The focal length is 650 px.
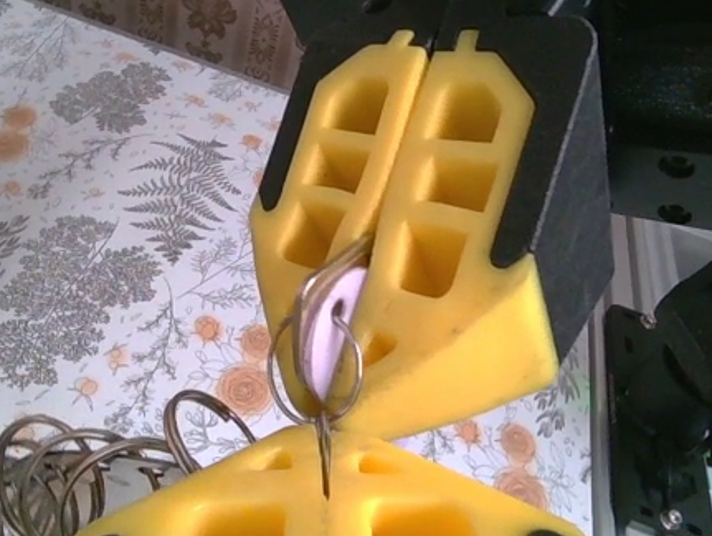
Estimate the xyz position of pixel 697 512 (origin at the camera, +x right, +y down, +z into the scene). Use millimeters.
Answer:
(241, 172, 480)

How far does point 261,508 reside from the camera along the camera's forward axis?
73 mm

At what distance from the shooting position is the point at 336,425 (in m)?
0.10

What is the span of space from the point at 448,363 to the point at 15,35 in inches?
27.40

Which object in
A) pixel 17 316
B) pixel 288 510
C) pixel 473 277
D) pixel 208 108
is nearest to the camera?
pixel 288 510

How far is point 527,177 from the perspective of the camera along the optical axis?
92mm

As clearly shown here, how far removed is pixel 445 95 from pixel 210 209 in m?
0.47

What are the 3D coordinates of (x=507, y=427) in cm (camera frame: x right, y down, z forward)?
(11.2, 11.7, 49.2)

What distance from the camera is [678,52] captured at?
11.4 centimetres

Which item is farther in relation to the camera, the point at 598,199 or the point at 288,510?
the point at 598,199

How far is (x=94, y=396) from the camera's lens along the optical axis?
41.8 cm

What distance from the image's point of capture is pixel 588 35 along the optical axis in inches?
3.63

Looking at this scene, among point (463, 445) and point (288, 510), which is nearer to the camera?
point (288, 510)

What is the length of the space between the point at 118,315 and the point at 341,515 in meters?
0.43

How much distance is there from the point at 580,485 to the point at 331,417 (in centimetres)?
43.4

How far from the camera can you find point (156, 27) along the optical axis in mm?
750

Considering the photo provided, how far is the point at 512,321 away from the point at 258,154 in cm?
54.2

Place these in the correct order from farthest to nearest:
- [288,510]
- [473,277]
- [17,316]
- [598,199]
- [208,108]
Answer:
[208,108]
[17,316]
[598,199]
[473,277]
[288,510]

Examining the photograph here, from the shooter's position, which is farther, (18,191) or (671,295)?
(18,191)

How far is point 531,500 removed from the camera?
45.9 centimetres

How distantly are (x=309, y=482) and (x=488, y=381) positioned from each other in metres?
0.04

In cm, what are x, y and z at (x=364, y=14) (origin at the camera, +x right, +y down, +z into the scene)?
(0.2, -4.8, 11.8)

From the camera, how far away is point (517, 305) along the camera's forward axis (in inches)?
3.63
